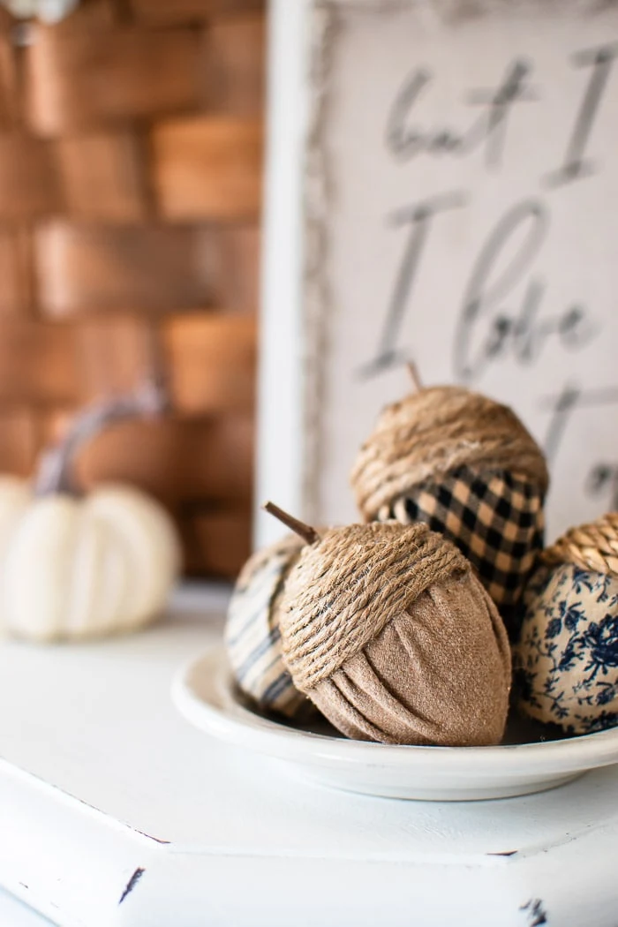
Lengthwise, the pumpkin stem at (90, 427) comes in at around 0.061 m.
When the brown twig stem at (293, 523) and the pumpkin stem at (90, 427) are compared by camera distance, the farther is the pumpkin stem.
